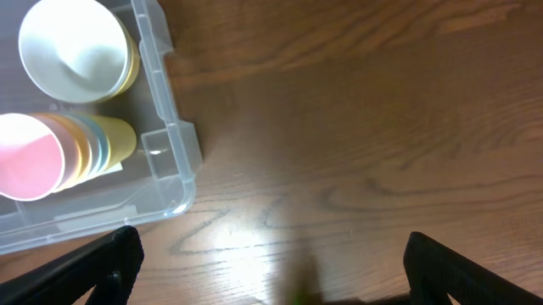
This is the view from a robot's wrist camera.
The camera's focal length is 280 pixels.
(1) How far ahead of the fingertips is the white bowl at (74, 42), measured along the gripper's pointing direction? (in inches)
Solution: 11.7in
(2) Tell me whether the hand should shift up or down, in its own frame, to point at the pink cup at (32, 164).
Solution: down
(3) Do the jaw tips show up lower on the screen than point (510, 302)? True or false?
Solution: false
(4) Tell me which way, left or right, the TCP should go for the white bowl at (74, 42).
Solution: left
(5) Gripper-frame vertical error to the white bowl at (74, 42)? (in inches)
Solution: 2.1in up
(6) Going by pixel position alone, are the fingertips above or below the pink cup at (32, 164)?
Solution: below
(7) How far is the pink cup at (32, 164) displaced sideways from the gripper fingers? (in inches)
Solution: 8.2in to the left
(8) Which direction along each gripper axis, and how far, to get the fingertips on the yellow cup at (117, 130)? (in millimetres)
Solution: 188mm to the left, then 45mm down, then 244mm forward
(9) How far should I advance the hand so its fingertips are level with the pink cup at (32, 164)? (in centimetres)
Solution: 13.9cm
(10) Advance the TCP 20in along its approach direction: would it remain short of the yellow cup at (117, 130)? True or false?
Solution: false
